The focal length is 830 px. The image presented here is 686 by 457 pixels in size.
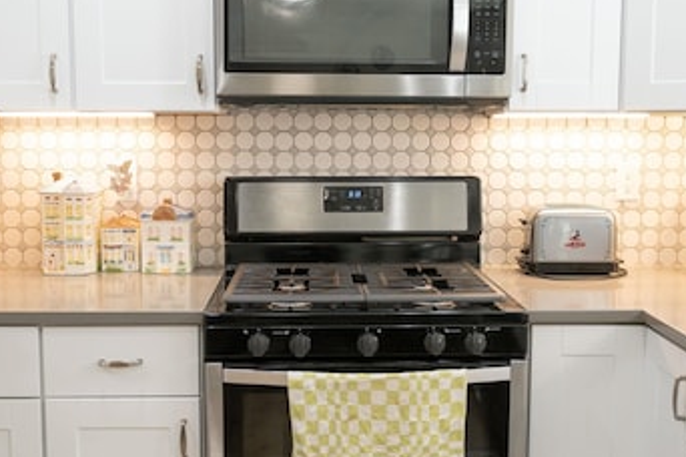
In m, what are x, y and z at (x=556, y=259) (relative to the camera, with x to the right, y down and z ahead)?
(0.64, 0.09, 2.48)

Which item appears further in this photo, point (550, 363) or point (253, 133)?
point (253, 133)

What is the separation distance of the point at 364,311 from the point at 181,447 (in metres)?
0.57

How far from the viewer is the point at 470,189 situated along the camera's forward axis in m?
2.58

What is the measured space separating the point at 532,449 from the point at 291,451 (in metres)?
0.61

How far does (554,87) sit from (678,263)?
0.80 meters

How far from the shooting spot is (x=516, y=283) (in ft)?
7.91

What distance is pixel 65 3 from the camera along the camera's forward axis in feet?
7.41

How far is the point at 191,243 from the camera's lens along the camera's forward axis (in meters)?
2.56

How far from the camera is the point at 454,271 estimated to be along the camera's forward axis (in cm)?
245

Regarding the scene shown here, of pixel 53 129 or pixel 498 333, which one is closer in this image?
pixel 498 333

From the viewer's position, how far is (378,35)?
2.24m

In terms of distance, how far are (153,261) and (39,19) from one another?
77 cm

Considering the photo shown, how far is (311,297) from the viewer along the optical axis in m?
2.09

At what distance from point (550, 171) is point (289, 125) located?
85 cm

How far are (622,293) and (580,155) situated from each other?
56 cm

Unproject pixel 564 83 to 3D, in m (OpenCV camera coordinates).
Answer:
(0.63, -0.41, 2.35)

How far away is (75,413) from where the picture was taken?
2.06 m

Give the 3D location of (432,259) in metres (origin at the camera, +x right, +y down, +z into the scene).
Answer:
(0.28, 0.10, 2.59)

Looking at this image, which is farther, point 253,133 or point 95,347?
point 253,133

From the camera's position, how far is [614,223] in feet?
8.20
